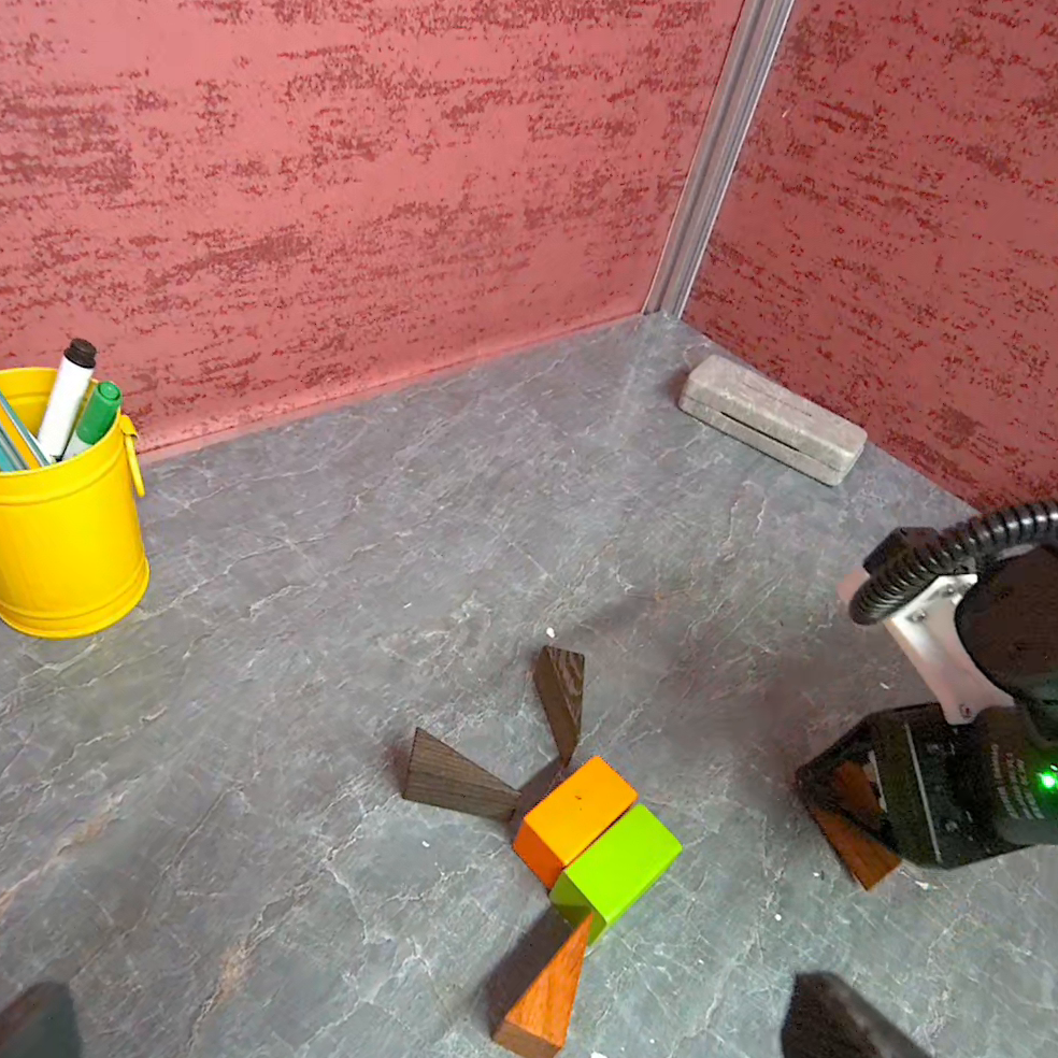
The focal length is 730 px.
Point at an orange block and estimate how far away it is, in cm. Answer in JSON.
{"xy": [558, 830], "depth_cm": 36.3}
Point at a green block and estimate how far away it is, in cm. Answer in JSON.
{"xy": [629, 857], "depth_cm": 35.9}
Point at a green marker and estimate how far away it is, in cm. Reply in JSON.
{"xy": [106, 400], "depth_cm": 38.2}
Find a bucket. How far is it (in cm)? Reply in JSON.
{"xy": [48, 525], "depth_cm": 38.1}
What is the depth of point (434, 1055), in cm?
31.7
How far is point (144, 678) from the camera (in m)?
0.423
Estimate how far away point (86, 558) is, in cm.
40.8
